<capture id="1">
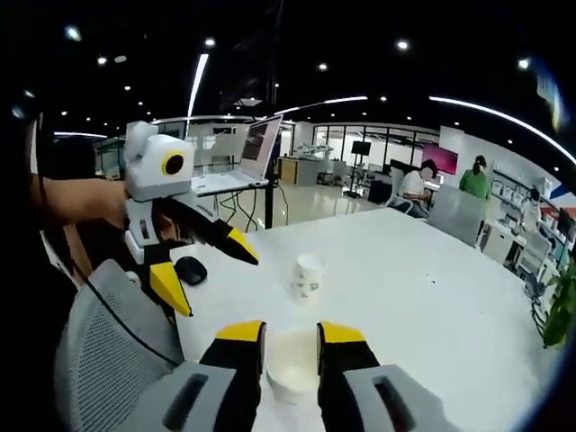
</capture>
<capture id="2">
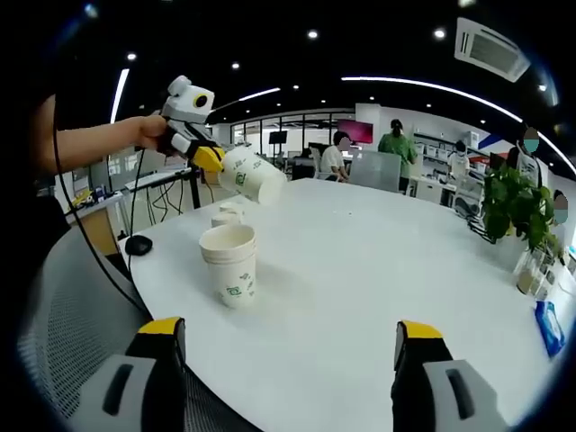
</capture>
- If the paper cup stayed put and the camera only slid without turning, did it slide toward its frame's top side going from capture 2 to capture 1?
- yes
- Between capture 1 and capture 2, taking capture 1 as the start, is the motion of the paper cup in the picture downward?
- no
